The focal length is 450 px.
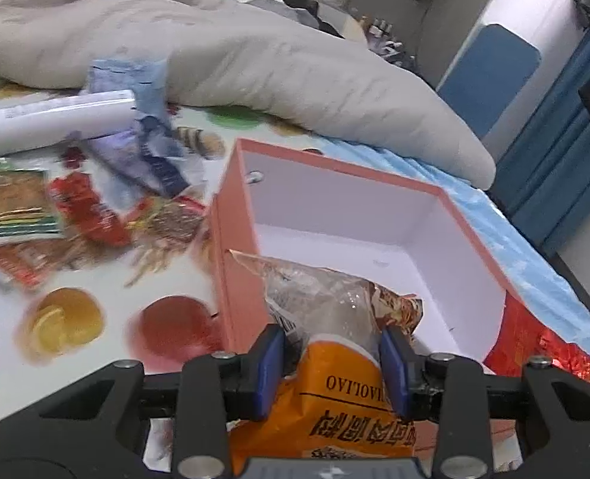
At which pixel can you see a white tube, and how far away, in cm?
[55,121], 49.1 cm

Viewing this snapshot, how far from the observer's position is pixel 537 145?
221.6 centimetres

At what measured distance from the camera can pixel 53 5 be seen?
609 mm

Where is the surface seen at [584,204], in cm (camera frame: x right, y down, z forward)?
(152.8, -18.2, 200.0)

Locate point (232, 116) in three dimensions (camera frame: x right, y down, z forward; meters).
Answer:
(-0.117, -0.226, 0.796)

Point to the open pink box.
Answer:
(234,264)

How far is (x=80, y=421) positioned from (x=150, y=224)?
0.453 meters

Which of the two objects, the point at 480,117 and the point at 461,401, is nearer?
the point at 461,401

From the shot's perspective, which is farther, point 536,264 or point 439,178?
point 439,178

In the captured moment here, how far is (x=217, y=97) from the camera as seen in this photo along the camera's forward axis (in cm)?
76.0

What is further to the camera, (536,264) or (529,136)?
(529,136)

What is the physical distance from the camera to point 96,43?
24.26 inches

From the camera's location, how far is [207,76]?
28.97 inches

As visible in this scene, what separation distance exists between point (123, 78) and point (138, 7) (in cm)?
19.3

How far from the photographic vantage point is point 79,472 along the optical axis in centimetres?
5.6

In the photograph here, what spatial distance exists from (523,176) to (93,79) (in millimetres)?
2365

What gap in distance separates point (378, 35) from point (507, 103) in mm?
779

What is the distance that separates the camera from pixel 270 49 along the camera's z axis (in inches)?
30.82

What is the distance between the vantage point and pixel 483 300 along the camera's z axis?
0.510m

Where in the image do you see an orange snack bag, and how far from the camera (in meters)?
(329, 305), 0.142 meters

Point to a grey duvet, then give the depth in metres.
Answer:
(156, 26), 0.678 metres

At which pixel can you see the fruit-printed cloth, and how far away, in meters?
(61, 323), 0.366 meters
